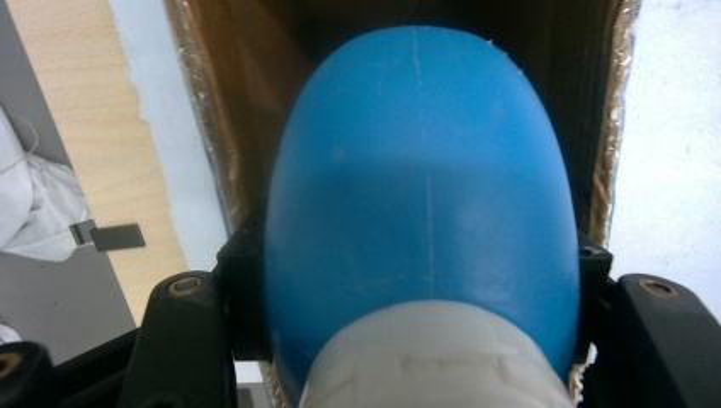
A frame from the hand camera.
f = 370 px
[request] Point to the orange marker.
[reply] Not in the image
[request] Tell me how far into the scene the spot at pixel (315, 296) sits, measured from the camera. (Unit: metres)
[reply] 0.067 m
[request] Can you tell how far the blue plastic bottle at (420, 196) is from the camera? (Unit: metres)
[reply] 0.065 m
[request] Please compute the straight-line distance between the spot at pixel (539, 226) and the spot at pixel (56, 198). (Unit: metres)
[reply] 1.269 m
